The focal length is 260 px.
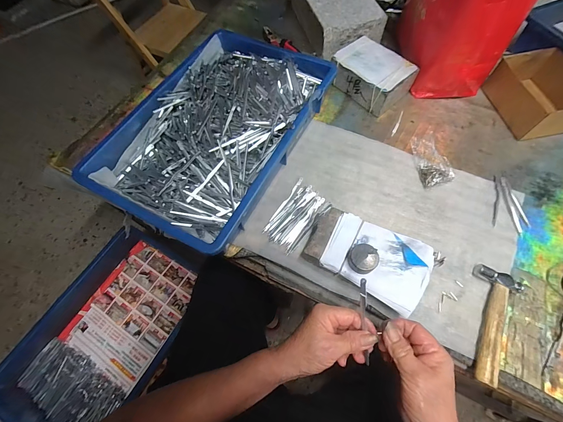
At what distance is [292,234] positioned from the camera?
43.3 cm

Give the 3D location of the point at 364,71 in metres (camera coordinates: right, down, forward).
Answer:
(0.157, -0.265, 0.503)

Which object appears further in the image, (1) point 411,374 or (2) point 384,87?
(2) point 384,87

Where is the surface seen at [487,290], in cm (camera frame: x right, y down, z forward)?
(30.3, 11.8, 38.9)

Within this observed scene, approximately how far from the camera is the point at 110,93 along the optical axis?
4.113 feet

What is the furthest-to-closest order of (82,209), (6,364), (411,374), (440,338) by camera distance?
1. (82,209)
2. (6,364)
3. (440,338)
4. (411,374)

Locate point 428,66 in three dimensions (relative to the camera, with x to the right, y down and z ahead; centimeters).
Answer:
(28.0, -27.6, 50.3)

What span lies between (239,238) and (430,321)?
309 mm

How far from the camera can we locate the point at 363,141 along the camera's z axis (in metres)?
0.51

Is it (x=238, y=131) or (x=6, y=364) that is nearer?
(x=238, y=131)

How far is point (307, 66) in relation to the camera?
517 millimetres

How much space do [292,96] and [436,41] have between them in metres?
0.27

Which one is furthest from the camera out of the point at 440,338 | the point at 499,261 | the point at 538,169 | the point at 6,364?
the point at 6,364

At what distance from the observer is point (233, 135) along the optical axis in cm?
46.5

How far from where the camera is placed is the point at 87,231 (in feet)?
3.27

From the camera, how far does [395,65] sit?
506 millimetres

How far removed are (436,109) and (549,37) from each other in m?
0.23

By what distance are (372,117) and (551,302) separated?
16.28 inches

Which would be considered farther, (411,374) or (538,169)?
(538,169)

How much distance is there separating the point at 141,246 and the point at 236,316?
0.32 metres

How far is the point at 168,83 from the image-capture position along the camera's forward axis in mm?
503

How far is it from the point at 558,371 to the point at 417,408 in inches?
9.88

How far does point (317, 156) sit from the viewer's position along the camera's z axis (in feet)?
1.64
